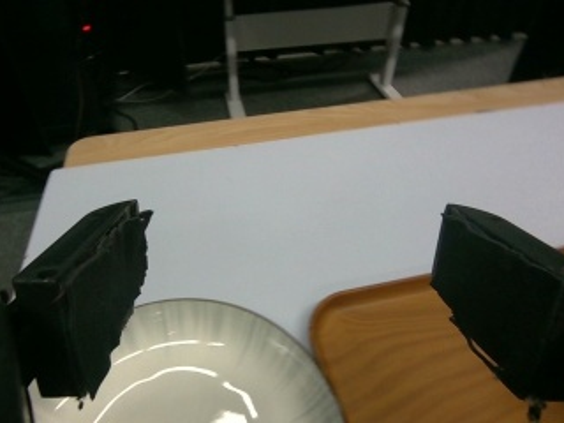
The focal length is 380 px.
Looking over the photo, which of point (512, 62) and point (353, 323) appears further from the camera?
point (512, 62)

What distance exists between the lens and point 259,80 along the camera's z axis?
6.384ft

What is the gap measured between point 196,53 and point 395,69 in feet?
3.496

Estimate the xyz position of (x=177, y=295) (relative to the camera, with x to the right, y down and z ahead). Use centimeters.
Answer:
(-7.8, 6.2, 28.0)

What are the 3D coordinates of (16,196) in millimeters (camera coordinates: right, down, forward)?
(-941, -53, 1284)

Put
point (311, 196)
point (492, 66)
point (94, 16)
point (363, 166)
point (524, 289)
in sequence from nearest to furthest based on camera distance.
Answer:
point (524, 289), point (311, 196), point (363, 166), point (94, 16), point (492, 66)

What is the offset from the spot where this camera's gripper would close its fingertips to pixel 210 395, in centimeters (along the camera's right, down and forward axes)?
(-4.4, 10.7, 11.1)

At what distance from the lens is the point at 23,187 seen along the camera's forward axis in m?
1.301

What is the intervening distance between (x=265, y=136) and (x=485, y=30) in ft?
8.105

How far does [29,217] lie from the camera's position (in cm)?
121.2

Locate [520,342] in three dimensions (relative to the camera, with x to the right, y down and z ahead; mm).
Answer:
(45, 25, 75)

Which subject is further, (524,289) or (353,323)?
(353,323)

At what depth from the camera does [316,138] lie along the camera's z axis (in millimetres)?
444

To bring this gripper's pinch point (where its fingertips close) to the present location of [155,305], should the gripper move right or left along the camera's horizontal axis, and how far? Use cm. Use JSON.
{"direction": "left", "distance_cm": 8.2}

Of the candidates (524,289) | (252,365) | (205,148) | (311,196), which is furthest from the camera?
(205,148)

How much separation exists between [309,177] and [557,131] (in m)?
0.307

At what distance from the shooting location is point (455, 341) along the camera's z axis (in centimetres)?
26.1

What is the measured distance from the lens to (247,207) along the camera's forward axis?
35.5cm

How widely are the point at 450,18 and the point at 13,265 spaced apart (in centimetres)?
250.8

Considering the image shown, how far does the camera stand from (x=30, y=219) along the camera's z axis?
1.208 meters

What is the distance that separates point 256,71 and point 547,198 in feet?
6.036

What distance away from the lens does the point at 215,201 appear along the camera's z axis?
36.0cm

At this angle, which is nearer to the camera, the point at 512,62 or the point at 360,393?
the point at 360,393

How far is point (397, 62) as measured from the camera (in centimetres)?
216.9

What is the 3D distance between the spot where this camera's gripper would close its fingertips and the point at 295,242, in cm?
21.4

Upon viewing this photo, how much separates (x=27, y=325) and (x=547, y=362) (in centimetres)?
9.0

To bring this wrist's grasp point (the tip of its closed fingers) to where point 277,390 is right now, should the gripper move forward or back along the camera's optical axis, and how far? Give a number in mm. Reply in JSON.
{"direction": "forward", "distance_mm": 108}
